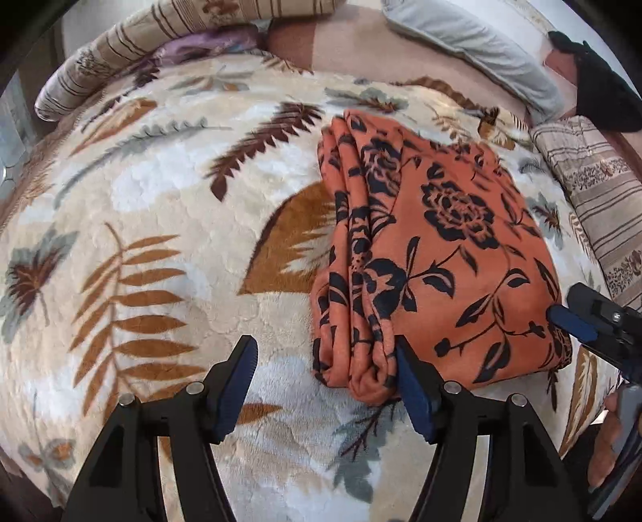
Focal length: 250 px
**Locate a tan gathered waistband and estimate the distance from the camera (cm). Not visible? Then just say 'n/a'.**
n/a

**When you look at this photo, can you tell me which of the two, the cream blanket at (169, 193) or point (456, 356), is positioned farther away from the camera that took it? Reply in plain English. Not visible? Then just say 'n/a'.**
Between the cream blanket at (169, 193) and point (456, 356), the greater distance from the camera belongs to the cream blanket at (169, 193).

